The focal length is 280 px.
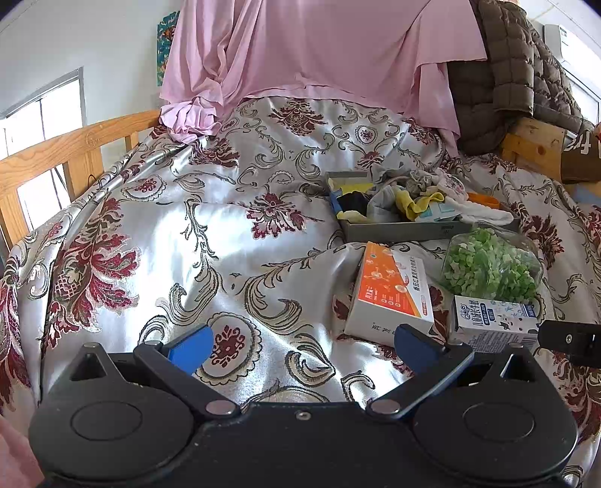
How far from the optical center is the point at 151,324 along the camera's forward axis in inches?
8.83

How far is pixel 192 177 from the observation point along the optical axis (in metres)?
0.42

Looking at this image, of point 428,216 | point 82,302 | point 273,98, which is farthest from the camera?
point 273,98

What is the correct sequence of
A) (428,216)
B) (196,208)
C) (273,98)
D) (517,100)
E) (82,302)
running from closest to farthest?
(82,302), (196,208), (428,216), (517,100), (273,98)

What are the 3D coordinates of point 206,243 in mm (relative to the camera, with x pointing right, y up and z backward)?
(-115, 19, -318)

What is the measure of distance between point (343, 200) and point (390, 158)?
288 millimetres

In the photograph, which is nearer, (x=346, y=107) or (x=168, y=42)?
(x=346, y=107)

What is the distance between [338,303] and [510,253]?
0.814 feet

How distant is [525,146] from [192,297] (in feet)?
2.92

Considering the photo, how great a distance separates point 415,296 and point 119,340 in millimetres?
273

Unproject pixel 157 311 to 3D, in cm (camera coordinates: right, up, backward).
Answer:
(-13.8, -4.9, -23.8)

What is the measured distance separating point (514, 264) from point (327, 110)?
0.65 m

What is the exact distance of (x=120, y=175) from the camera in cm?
38.8

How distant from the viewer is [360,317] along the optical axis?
0.25m

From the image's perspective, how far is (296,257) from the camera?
0.36m

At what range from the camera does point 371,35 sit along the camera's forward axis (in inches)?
32.72

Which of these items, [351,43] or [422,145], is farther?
[351,43]

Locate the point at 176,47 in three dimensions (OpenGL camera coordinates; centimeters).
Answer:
(-52.3, 86.8, -81.6)

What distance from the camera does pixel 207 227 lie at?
0.32 meters

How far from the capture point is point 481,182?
620mm

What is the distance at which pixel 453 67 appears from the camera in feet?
2.18

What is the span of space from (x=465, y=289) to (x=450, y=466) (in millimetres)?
324

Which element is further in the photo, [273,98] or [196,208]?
[273,98]
